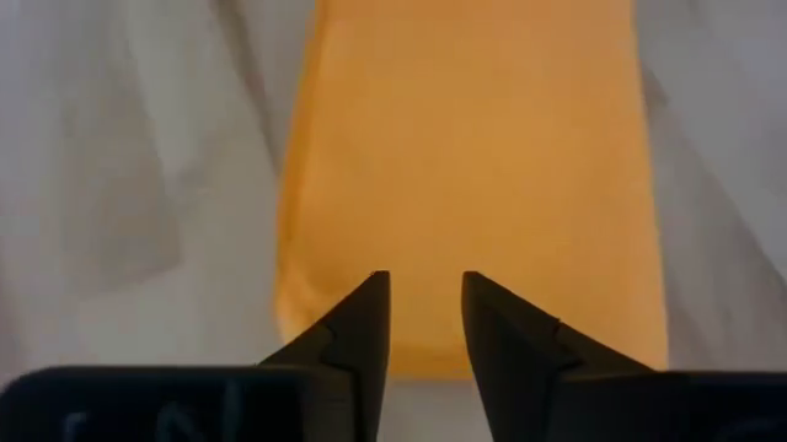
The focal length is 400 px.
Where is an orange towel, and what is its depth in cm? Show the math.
Location: (469, 167)
Opposite edges: (284, 189), (651, 189)
Size in pixels = 651 - 284 = 367 px
Real size ≈ 16.3 cm
Distance = focal length * real size / size in pixels = 400 * 16.3 / 367 = 17.8 cm
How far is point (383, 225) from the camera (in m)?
0.17
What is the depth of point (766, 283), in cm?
16.9
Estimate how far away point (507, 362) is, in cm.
7.5
